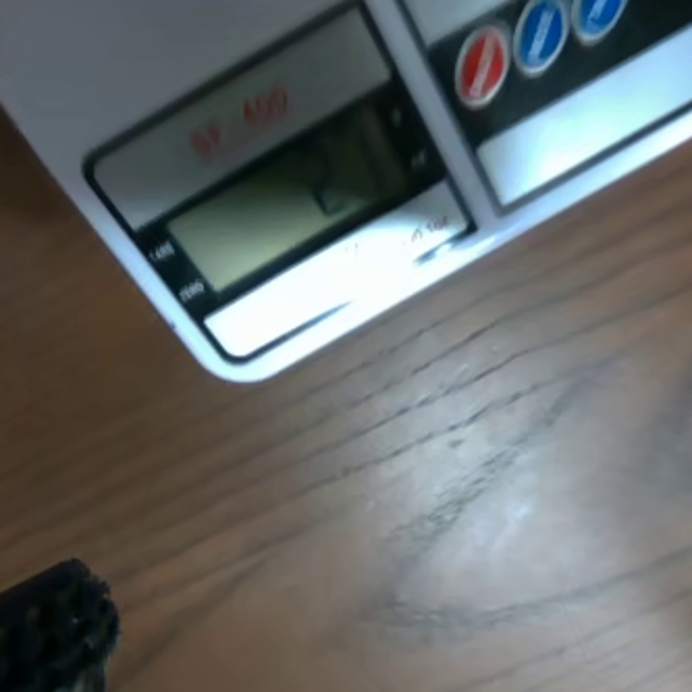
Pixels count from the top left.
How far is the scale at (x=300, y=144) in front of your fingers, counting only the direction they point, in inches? Around 3.1 inches forward.
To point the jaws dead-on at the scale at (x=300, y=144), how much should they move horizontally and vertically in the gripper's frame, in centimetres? The gripper should go 2.8 centimetres left and 5.2 centimetres up.
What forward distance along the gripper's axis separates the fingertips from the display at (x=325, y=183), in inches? Something like 3.1 inches.
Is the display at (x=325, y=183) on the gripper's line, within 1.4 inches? no
